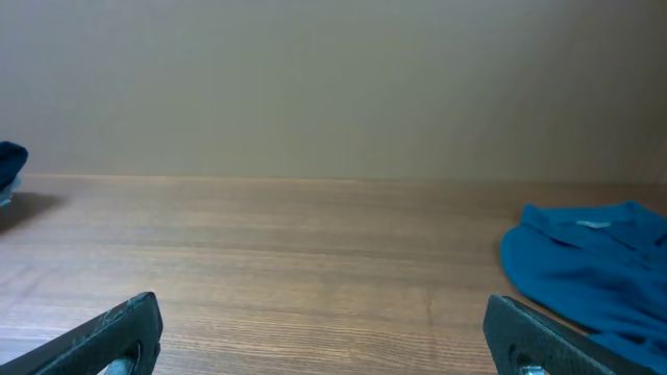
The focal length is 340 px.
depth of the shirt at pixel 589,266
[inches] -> Approximately 14.3 in
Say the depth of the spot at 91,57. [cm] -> Approximately 56.7 cm
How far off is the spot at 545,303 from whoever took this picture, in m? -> Approximately 0.340 m
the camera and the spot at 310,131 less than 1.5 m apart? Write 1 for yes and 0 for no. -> 1
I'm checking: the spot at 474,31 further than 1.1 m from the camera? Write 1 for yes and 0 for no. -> 0
